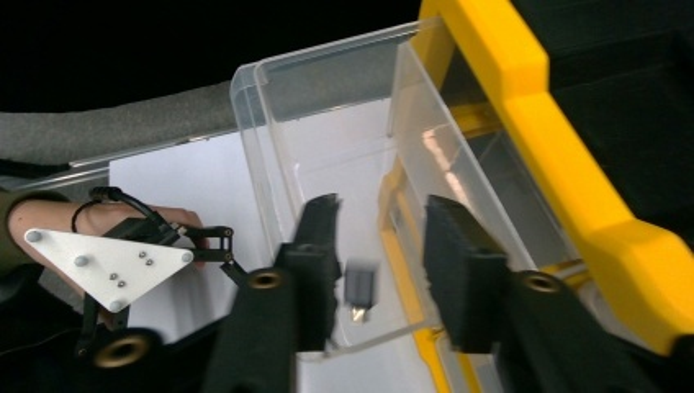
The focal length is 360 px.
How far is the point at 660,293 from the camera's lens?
0.09m

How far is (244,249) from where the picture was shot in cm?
42.0

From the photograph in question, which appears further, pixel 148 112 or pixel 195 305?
pixel 148 112

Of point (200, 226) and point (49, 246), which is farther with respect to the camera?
point (200, 226)

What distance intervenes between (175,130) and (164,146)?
0.390 feet

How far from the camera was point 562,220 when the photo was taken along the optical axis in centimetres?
11.1

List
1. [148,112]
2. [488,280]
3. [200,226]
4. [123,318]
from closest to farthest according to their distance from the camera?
1. [488,280]
2. [123,318]
3. [200,226]
4. [148,112]

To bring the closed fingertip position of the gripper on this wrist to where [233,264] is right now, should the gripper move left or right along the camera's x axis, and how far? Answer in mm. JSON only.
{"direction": "left", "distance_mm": 114}

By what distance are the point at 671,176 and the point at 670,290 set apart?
0.139ft

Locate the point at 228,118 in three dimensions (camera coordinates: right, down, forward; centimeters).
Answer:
(-39.1, -25.7, 117.7)

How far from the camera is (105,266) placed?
0.23m

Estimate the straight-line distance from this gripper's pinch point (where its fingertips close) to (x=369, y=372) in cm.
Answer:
30.4

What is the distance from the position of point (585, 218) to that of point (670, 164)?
0.04m

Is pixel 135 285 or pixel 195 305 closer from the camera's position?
pixel 135 285

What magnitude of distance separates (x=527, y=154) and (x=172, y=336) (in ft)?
1.28

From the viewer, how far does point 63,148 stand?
1161 millimetres

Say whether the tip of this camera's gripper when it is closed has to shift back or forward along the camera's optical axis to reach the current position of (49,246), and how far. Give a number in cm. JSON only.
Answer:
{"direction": "forward", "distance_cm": 10.9}

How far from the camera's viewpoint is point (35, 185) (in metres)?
1.16

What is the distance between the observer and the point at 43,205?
12.16 inches

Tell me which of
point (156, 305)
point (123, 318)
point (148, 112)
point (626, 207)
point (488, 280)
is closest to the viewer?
point (488, 280)

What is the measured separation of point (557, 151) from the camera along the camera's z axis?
113 millimetres

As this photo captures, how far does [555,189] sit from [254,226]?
37.0 centimetres

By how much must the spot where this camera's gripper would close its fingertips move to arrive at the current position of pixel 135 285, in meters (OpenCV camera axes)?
(-0.154, 0.055, 0.131)

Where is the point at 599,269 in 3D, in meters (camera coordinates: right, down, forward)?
(0.073, 0.021, 0.102)

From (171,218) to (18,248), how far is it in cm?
12.7

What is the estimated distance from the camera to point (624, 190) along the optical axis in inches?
4.24

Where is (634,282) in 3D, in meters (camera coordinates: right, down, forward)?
(0.075, 0.022, 0.092)
